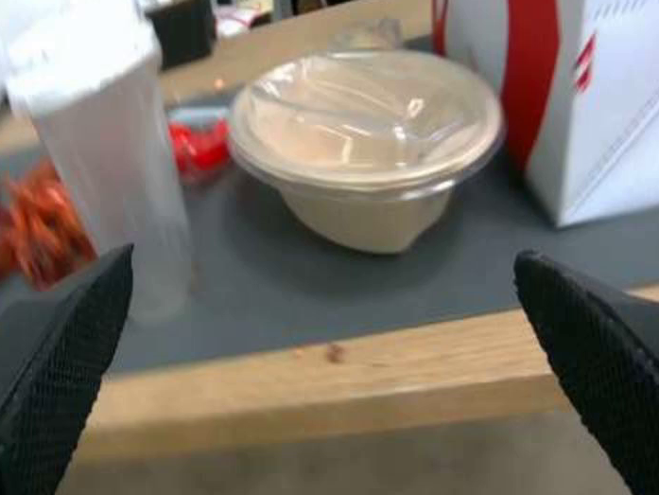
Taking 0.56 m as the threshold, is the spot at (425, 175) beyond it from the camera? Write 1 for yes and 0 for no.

0

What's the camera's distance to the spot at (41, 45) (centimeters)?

22.0 cm.

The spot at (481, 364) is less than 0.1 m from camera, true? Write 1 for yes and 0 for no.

0

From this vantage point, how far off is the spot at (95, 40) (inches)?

9.1 in.

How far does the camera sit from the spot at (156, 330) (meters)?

0.271 m.

